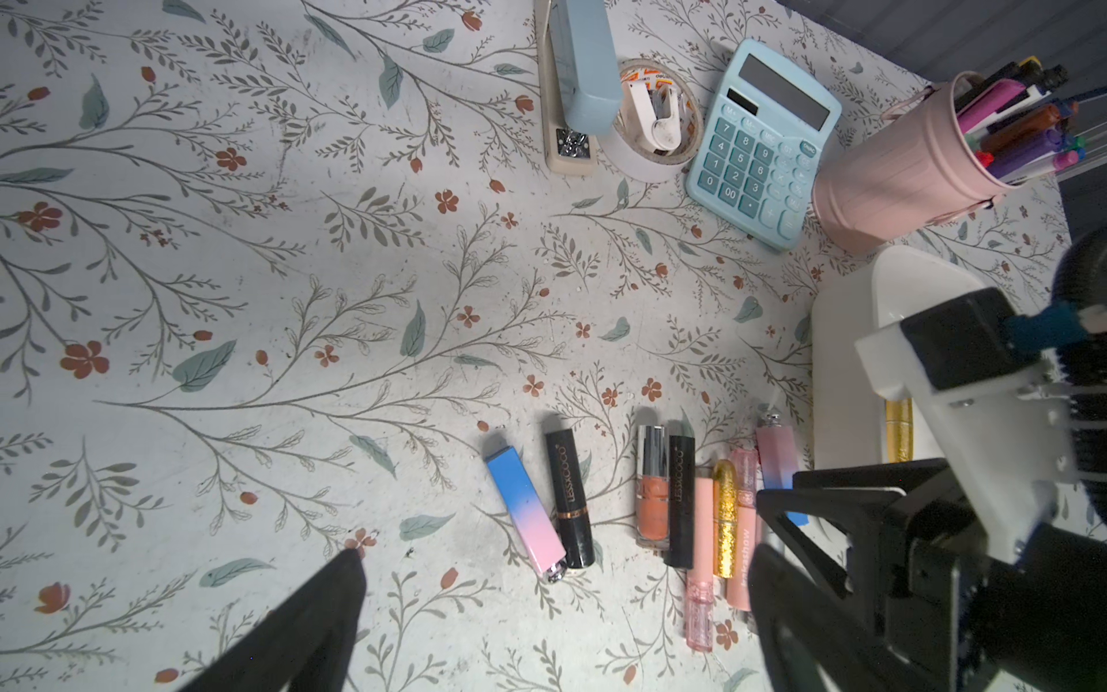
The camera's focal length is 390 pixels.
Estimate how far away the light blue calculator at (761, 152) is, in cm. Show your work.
Physical span ≈ 15.4 cm
Opposite edges: (737, 226), (791, 61)
Span in the image = √((791 - 737)² + (226 - 61)²) = 174 px
Distance from the camera = focal length · physical span / span in the image = 390 · 15.4 / 174 = 34.5 cm
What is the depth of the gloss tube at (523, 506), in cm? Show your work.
Physical span ≈ 8.1 cm
Opposite edges: (497, 452), (559, 580)
Span in the image = √((559 - 497)² + (580 - 452)²) = 142 px
Distance from the camera = focal length · physical span / span in the image = 390 · 8.1 / 142 = 22.2 cm
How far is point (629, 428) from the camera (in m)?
0.282
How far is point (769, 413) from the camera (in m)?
0.312
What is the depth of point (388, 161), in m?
0.264
